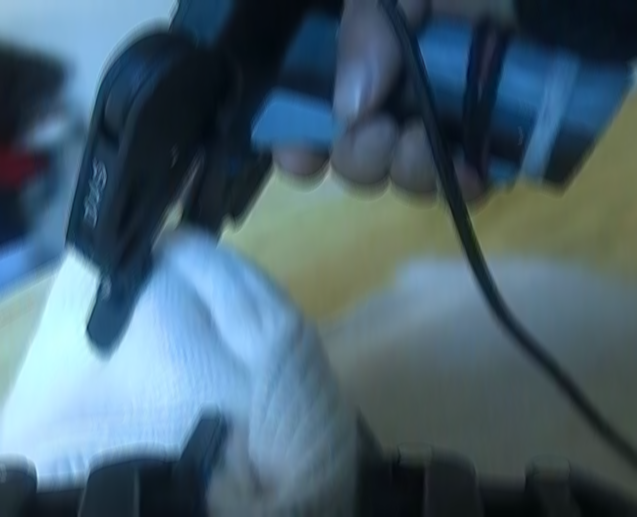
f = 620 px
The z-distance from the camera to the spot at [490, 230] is 434 millimeters.
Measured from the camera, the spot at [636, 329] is 284 millimeters away.
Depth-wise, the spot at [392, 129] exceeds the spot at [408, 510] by 116 millimeters.
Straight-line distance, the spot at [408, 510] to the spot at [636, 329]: 238 millimeters.
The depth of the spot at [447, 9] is 194 millimeters.
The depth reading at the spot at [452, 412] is 267 millimeters.
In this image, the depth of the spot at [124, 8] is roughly 2116 millimeters.
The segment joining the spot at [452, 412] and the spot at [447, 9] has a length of 168 millimeters.
